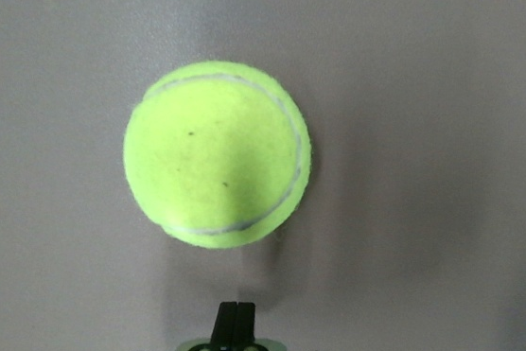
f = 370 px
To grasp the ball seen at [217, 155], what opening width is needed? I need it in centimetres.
Approximately 6 centimetres
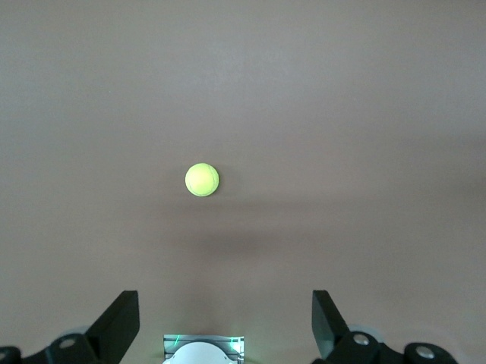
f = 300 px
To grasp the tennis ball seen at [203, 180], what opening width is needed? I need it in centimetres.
Approximately 7 centimetres
